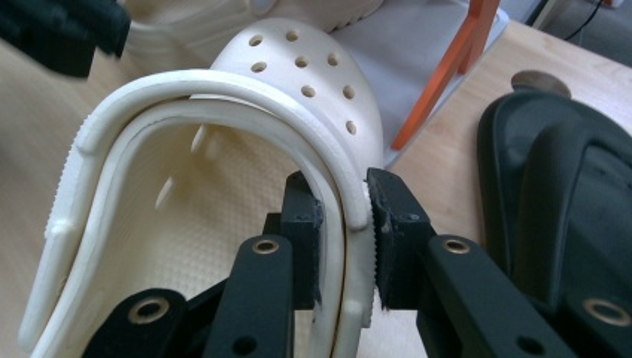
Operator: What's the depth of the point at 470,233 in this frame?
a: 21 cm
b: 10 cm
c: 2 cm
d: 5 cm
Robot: a
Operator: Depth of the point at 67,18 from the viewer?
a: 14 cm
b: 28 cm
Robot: a
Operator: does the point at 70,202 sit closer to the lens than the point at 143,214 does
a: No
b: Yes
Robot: b
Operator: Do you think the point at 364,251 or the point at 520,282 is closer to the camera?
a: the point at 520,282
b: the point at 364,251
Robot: b
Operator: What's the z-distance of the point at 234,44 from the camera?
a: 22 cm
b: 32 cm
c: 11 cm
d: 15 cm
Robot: d
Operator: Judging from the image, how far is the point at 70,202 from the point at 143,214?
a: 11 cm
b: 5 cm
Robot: b
